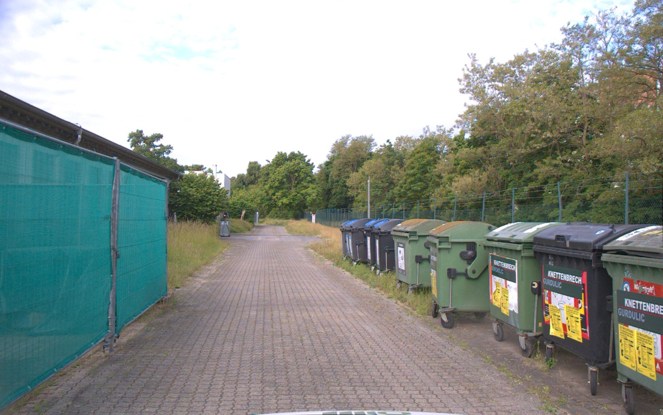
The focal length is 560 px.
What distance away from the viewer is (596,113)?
3481 cm

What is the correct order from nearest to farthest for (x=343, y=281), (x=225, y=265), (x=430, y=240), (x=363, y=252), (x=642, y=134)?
(x=430, y=240) → (x=343, y=281) → (x=363, y=252) → (x=225, y=265) → (x=642, y=134)

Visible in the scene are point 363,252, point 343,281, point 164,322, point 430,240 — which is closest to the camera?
point 164,322

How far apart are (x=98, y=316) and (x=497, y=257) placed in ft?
15.7

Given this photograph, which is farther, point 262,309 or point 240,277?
point 240,277

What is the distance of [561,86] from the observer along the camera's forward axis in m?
37.7

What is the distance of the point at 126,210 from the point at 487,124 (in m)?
51.0

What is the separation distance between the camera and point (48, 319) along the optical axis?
14.2 ft

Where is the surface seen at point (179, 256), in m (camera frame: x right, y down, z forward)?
(-4.65, 1.46, 16.46)

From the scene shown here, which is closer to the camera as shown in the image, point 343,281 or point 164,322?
point 164,322

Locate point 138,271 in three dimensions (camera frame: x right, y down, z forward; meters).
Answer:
(-2.54, 0.83, 7.14)

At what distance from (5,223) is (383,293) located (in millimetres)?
8481

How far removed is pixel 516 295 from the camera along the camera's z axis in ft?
21.0

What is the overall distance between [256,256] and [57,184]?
19.0m

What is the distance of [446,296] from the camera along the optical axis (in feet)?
25.4

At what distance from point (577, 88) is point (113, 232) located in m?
38.4

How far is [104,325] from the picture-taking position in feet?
18.6

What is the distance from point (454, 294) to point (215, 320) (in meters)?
3.40

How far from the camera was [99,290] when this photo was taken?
5.50 metres

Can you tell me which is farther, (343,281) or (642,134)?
(642,134)

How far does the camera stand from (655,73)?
3024 centimetres

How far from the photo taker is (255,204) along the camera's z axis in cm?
7691

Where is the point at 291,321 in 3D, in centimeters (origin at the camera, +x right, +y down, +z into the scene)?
(-63, 155, 772)
